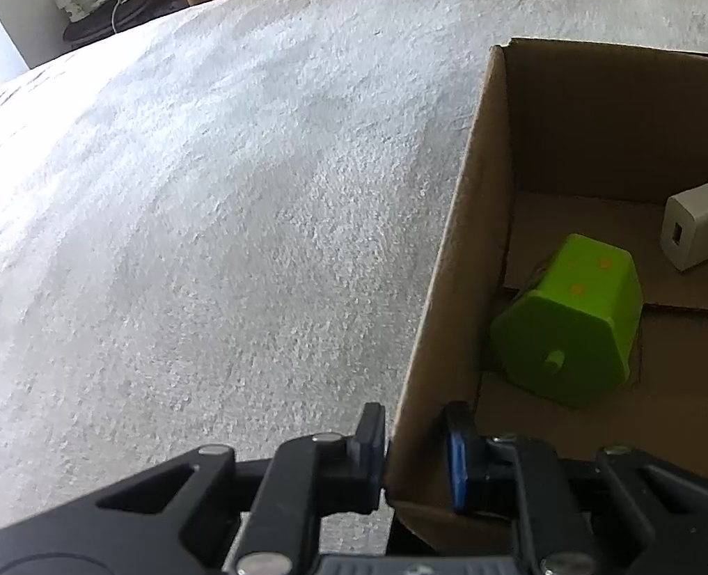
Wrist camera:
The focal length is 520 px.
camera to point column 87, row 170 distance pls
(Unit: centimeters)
That's 48.9cm.
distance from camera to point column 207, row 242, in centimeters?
I'd say 33.7cm.
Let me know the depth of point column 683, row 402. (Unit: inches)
Roughly 6.9in.
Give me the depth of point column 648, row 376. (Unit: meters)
0.186m, roughly.
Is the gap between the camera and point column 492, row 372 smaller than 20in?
Yes.
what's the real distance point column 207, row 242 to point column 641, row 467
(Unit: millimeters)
It comes to 305mm.
